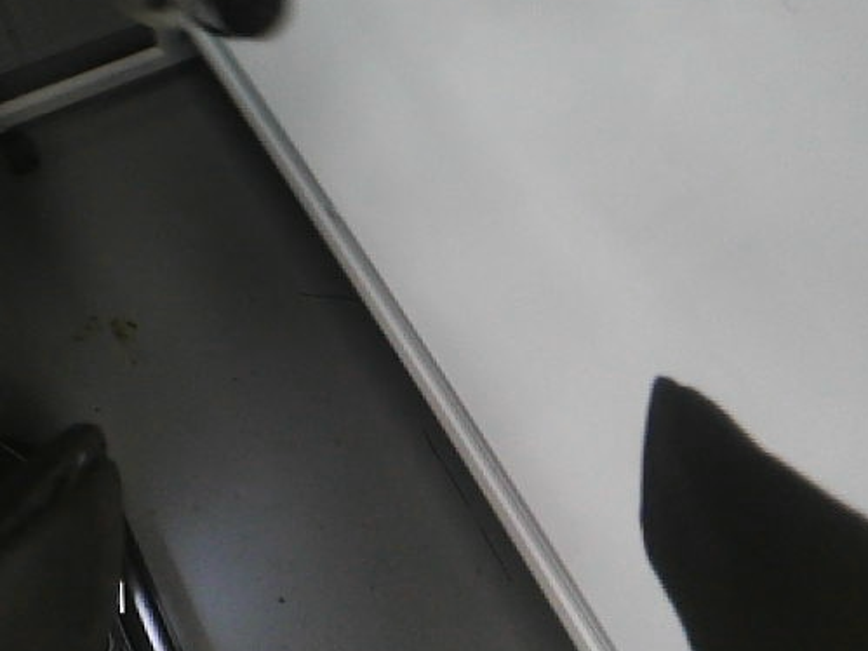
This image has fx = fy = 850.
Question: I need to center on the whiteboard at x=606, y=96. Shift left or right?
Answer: From what I can see, right.

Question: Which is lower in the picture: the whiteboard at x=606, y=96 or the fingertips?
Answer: The fingertips are lower in the picture.

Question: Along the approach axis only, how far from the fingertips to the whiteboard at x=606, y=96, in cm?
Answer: Approx. 24.6 cm.

